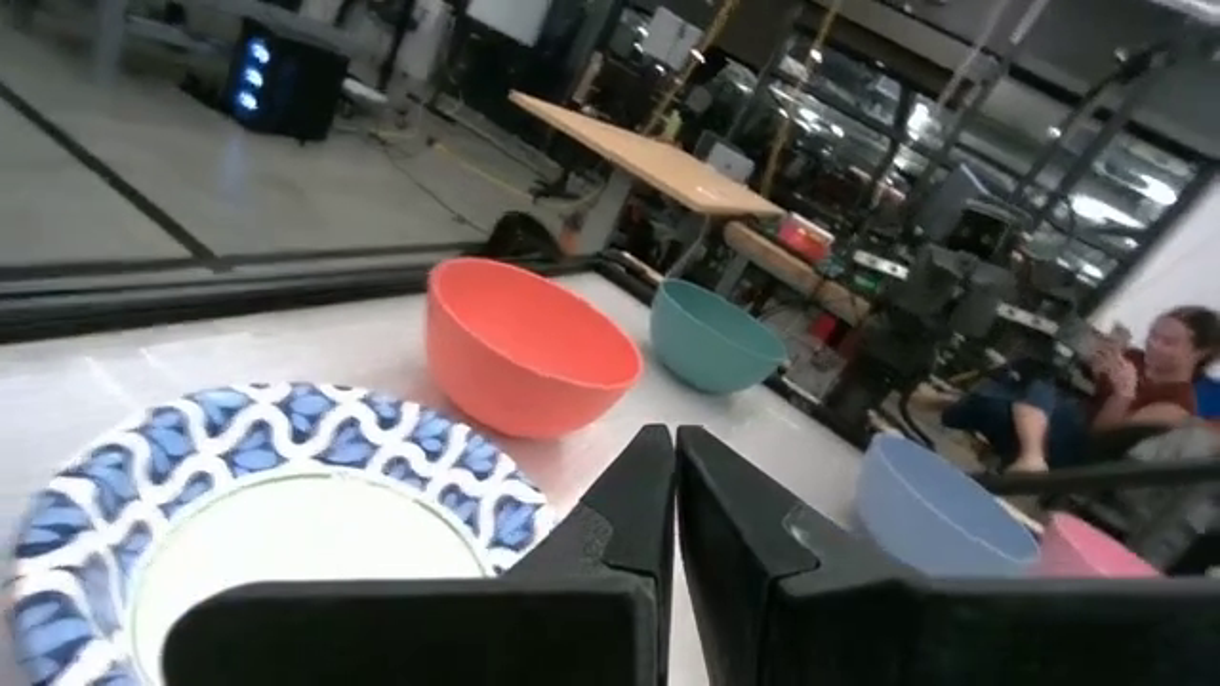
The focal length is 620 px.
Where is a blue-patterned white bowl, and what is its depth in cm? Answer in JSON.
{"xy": [239, 444], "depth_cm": 26.2}
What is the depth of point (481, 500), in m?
0.30
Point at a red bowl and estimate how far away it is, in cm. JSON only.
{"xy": [506, 324], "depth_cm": 48.4}
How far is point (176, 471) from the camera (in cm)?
23.7
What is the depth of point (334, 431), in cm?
29.2
